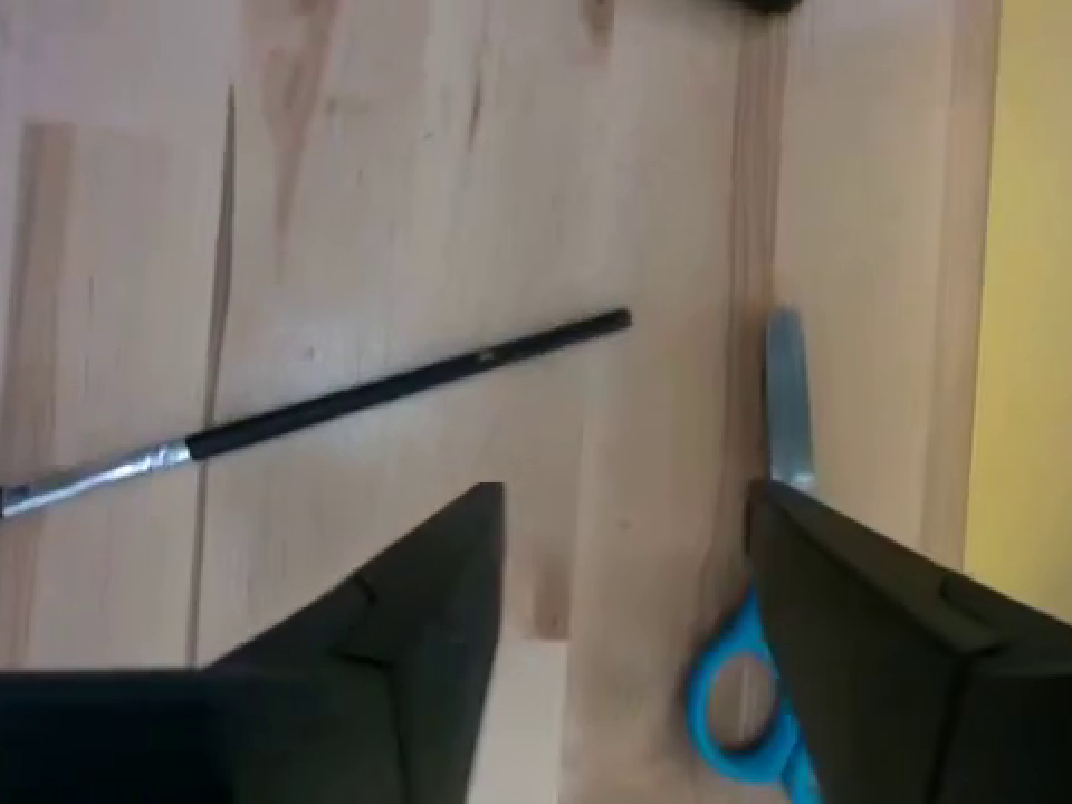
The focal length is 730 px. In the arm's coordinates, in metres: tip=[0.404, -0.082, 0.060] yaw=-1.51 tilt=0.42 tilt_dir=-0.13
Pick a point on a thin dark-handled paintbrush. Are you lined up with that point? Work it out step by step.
Thin dark-handled paintbrush: pixel (3, 501)
Where the gripper would land: (595, 491)
Offset right in the image ≈ -0.131 m
Offset up in the image ≈ -0.001 m
Image right, in the arm's axes = (cos(yaw), sin(yaw)) = (cos(-1.51), sin(-1.51)) = (0.061, -0.998)
Image up, in the arm's axes = (-sin(yaw), cos(yaw)) = (0.998, 0.061)
Move = offset right · image right + offset up · image up = -0.131 · (0.061, -0.998) + (-0.001) · (0.998, 0.061) = (-0.009, 0.131) m
Goal = tip + move = (0.404, -0.082) + (-0.009, 0.131) = (0.395, 0.049) m
Length of the move = √((-0.009)² + 0.131²) = 0.131 m
Lined up (within 0.02 m)? 0.131 ≥ 0.02, so no
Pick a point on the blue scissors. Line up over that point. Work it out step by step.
Blue scissors: pixel (771, 762)
Where the gripper would land: (595, 491)
Offset right in the image ≈ 0.044 m
Offset up in the image ≈ -0.066 m
Image right, in the arm's axes = (cos(yaw), sin(yaw)) = (cos(-1.51), sin(-1.51)) = (0.061, -0.998)
Image up, in the arm's axes = (-sin(yaw), cos(yaw)) = (0.998, 0.061)
Move = offset right · image right + offset up · image up = 0.044 · (0.061, -0.998) + (-0.066) · (0.998, 0.061) = (-0.063, -0.048) m
Goal = tip + move = (0.404, -0.082) + (-0.063, -0.048) = (0.341, -0.130) m
Length of the move = √((-0.063)² + (-0.048)²) = 0.079 m
Already lined up (within 0.02 m)? 0.079 ≥ 0.02, so no
